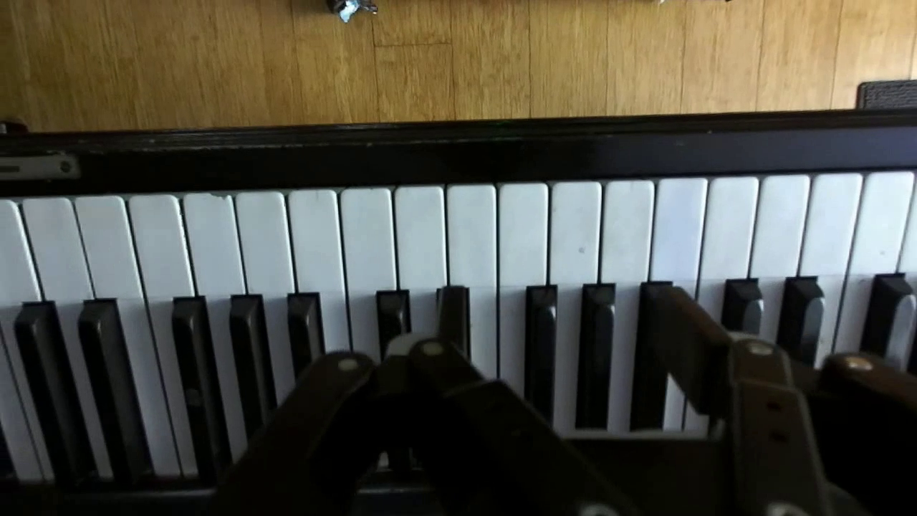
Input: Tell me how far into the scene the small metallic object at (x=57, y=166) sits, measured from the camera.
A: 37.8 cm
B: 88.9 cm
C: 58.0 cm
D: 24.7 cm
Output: D
